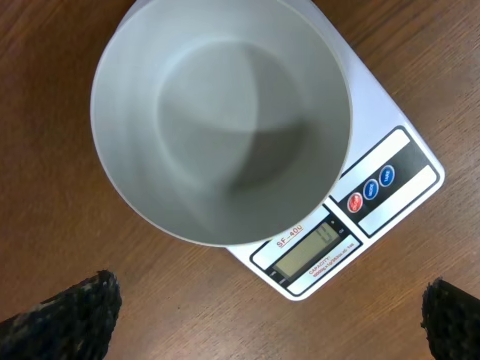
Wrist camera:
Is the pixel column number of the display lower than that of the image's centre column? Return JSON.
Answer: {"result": "no"}
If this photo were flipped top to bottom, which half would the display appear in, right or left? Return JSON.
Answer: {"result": "right"}
